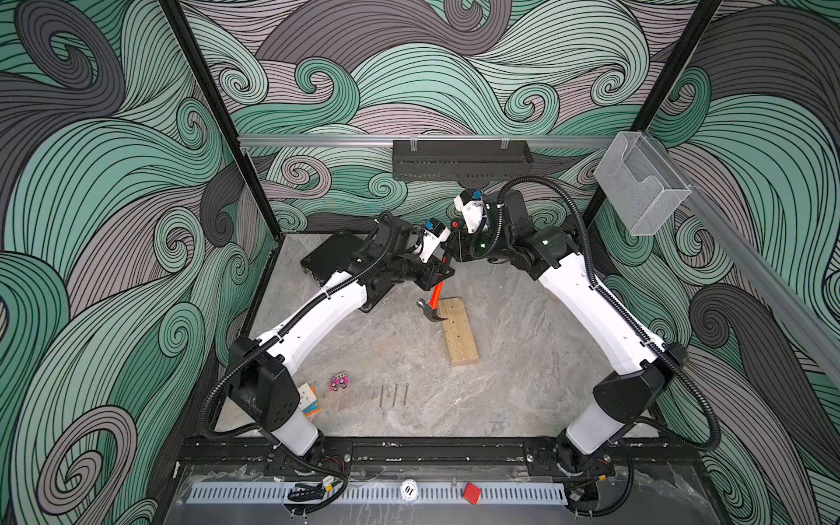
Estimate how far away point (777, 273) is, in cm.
59.4
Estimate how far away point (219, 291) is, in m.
0.926
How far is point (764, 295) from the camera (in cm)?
58.6
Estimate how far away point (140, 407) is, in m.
0.657
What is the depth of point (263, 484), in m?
0.714
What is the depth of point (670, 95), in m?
0.840
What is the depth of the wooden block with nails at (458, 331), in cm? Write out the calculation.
Edge pixels: (451, 298), (465, 364)
Actual span ≈ 20.4 cm
Span in the image = √((465 − 451)² + (364 − 298)²) = 67 px
Focal length ≈ 320 px
Depth = focal length × actual span ÷ span in the image = 320 × 20.4 ÷ 67 = 97.4 cm
